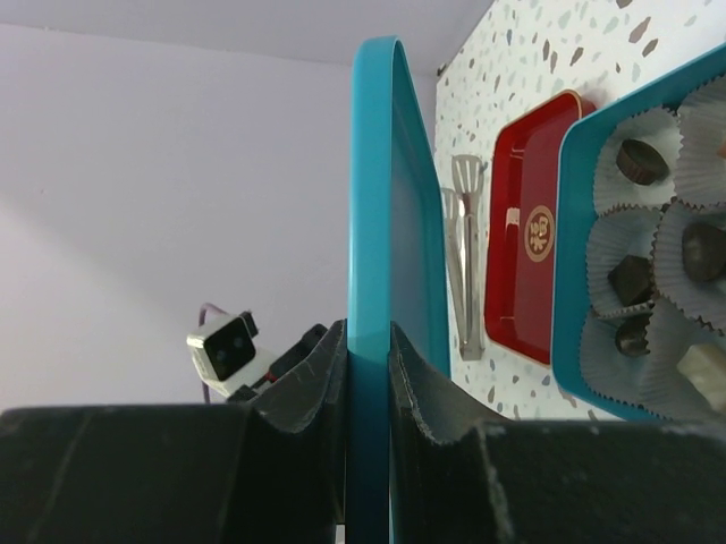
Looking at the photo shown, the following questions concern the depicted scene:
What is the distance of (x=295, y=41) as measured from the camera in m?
0.752

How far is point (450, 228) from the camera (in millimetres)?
629

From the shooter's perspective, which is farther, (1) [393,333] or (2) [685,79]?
(2) [685,79]

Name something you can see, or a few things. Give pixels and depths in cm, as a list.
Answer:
- red tray [516, 283]: 48.9 cm
- teal lid [374, 170]: 11.7 cm
- tin [571, 227]: 31.6 cm

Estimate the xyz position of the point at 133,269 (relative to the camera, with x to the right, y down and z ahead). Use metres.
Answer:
(-0.420, -0.017, 0.780)

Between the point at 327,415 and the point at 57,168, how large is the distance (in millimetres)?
889

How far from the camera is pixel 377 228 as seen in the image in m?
0.114

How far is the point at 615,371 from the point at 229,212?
2.236 feet

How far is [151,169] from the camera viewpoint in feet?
2.566

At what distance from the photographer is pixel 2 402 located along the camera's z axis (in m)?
0.753

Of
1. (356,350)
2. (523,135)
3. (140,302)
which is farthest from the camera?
(140,302)

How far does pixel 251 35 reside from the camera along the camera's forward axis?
742mm

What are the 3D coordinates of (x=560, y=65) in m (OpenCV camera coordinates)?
(0.179, -0.203, 0.420)

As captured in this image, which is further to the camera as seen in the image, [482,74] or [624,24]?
[482,74]

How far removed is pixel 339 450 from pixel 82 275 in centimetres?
84.0

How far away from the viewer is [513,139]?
0.494m

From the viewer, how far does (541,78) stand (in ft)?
1.483

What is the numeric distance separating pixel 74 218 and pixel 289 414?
0.860 m
